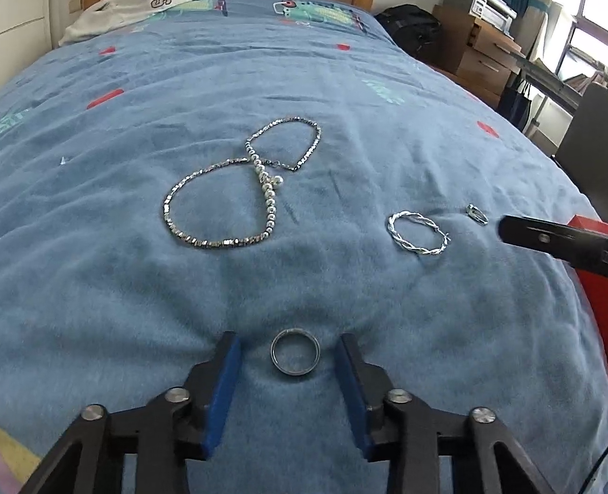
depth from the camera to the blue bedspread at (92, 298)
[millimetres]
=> 104 mm
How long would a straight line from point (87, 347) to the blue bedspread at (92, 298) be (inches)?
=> 0.9 in
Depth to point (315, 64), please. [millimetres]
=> 385 mm
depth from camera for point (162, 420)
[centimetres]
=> 5.8 cm
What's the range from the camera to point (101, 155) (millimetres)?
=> 163 mm
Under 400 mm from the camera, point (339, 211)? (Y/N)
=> Y
